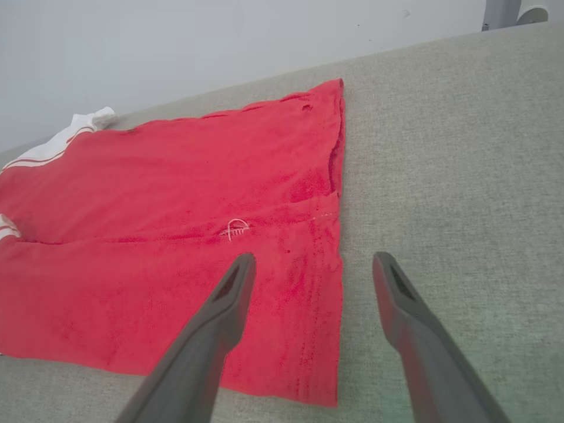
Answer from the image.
The garment at pixel (167, 235) or the pale wall at pixel (167, 47), which one's closer?
[A] the garment [B] the pale wall
Answer:
[A]
Out of pixel (181, 80) and pixel (487, 220), which is closer in?
[A] pixel (181, 80) [B] pixel (487, 220)
Answer:
[B]
Is pixel (544, 225) nearer to the point the photo was taken from than pixel (142, 51)?
[A] Yes [B] No
Answer:
[A]
In terms of distance to the camera, which is greater: pixel (187, 380) or pixel (540, 211)?
[A] pixel (540, 211) [B] pixel (187, 380)
Answer:
[A]
Need depth of pixel (488, 155) from the camera.
[A] 7 inches [B] 4 inches
Answer:
[A]
